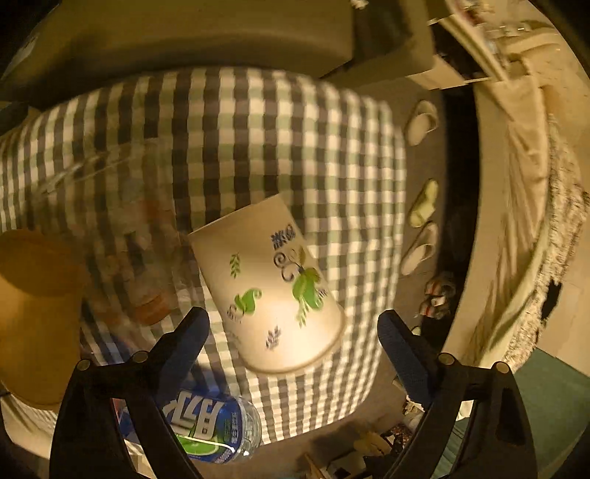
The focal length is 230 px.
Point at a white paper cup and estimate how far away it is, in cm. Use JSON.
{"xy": [269, 291], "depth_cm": 8.3}
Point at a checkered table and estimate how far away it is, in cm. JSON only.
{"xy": [229, 122], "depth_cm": 11.0}
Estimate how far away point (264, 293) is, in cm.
8.2
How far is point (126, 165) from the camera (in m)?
0.094
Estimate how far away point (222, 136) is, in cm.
11.1
